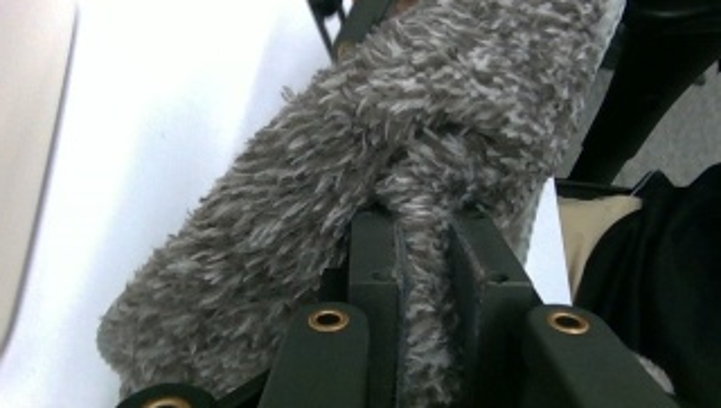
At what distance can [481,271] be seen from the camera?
79mm

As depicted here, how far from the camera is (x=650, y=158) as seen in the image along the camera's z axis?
3.704ft

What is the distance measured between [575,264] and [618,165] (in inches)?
8.71

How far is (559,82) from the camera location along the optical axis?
9.6 cm

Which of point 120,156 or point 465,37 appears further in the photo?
point 120,156

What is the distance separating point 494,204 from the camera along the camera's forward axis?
0.10 m

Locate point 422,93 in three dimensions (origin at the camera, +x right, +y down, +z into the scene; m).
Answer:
(0.012, -0.022, 0.095)

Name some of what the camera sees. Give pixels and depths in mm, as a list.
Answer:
- grey fuzzy sock (426, 129): 97 mm

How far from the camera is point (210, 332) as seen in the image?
98 millimetres

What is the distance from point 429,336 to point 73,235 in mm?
219

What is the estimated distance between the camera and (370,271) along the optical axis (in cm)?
8.0

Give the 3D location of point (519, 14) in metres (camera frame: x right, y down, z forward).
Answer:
(0.032, -0.038, 0.097)

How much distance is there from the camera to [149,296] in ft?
0.32

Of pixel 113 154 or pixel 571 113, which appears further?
pixel 113 154

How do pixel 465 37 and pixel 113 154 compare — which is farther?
pixel 113 154

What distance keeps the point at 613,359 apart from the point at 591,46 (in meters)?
0.06

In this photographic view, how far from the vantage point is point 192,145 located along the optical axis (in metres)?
0.27
